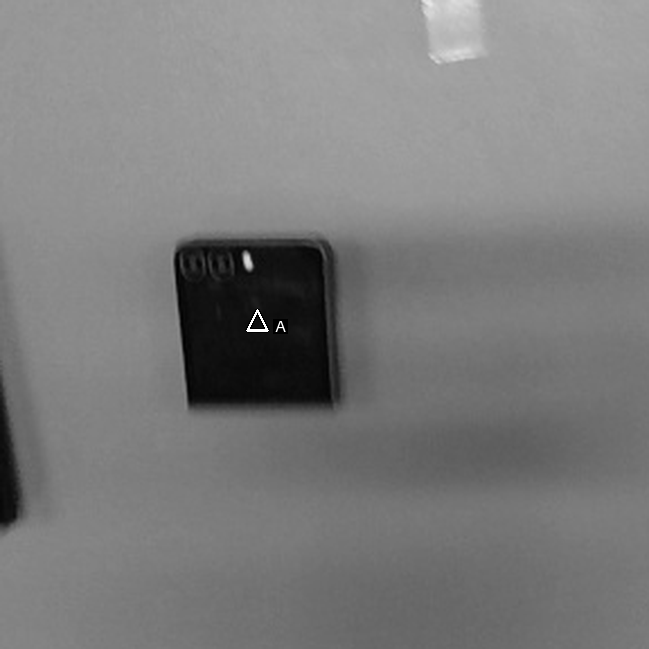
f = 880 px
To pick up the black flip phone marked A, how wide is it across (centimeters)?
7.5cm
